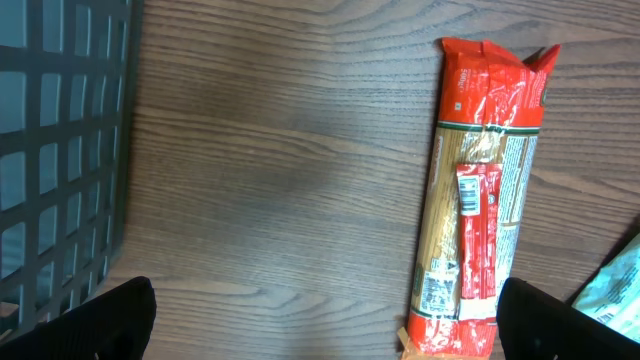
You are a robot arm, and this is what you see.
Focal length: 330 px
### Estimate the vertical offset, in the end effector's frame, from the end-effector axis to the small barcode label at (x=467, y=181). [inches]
down by 1.6 in

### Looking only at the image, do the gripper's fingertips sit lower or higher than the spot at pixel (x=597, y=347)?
higher

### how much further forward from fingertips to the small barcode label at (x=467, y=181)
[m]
0.160 m

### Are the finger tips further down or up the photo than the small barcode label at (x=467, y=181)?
down

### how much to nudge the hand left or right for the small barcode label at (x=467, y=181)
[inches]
right by 4.6 in

